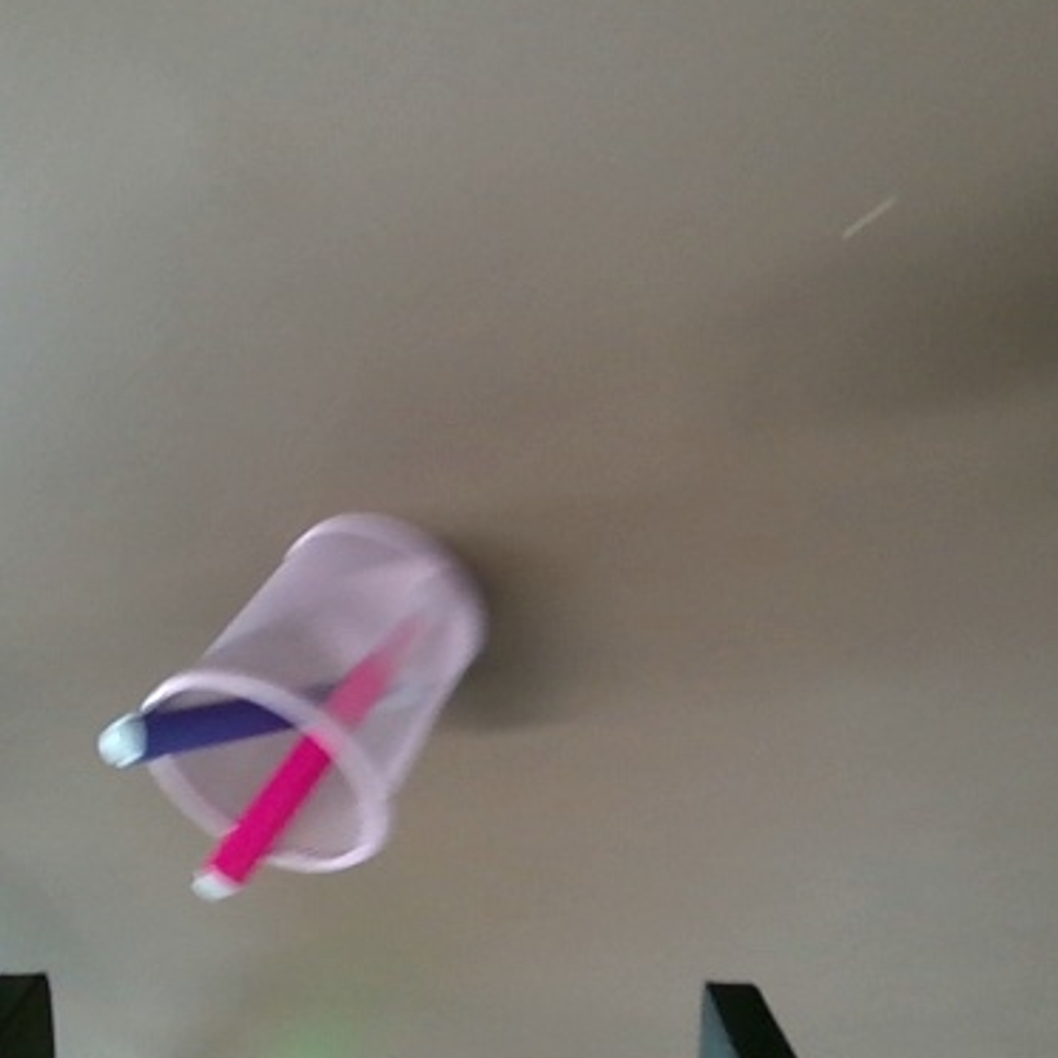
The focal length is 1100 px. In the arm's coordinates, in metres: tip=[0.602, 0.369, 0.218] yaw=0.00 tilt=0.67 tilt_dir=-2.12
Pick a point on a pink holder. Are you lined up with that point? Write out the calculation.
Pink holder: pixel (319, 686)
Spot straight below the gripper: (704, 373)
Gap right in the image ≈ -0.093 m
Gap up in the image ≈ -0.088 m
Image right, in the arm's axes = (cos(yaw), sin(yaw)) = (cos(0.00), sin(0.00)) = (1.000, 0.000)
Image up, in the arm's axes = (-sin(yaw), cos(yaw)) = (0.000, 1.000)
Move = gap right * image right + gap up * image up = -0.093 * (1.000, 0.000) + (-0.088) * (0.000, 1.000) = (-0.093, -0.088) m
Goal = tip + move = (0.602, 0.369) + (-0.093, -0.088) = (0.509, 0.281) m
Distance to move = sqrt((-0.093)^2 + (-0.088)^2) = 0.128 m
Lined up (within 0.02 m)? 0.128 >= 0.02, so no
